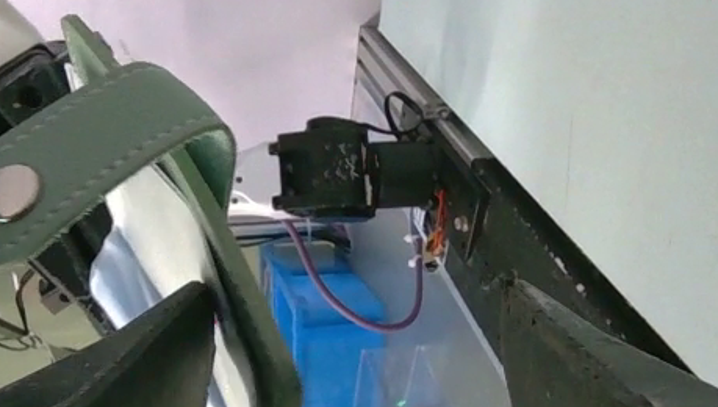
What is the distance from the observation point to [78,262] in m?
0.230

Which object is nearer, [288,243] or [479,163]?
[479,163]

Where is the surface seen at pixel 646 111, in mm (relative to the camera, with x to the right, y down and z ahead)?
(155, -49, 361)

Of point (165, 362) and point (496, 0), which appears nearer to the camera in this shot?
point (165, 362)

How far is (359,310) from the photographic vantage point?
815mm

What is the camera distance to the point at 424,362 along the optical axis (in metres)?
0.694

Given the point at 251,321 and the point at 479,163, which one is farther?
the point at 479,163

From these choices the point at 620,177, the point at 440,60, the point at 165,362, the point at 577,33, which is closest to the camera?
the point at 165,362

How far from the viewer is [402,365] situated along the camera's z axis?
75.4 cm

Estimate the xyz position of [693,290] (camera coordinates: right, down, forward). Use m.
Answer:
(0.167, 0.043, 0.333)

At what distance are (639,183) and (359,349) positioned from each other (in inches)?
19.68

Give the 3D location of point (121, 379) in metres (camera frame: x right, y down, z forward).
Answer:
(-0.032, 0.023, 0.089)

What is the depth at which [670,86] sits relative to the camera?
0.343 metres

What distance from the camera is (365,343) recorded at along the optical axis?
807 mm

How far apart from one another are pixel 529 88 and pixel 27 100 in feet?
1.125

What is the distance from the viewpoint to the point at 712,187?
319mm

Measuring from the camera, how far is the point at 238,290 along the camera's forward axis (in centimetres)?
12.5

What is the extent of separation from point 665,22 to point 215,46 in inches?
23.72

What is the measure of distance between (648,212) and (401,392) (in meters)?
0.464

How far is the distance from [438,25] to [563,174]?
9.74 inches

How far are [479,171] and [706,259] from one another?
0.249m

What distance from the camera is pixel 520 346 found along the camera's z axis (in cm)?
12.3

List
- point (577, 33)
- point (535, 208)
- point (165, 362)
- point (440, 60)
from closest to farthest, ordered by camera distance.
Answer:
point (165, 362)
point (577, 33)
point (535, 208)
point (440, 60)
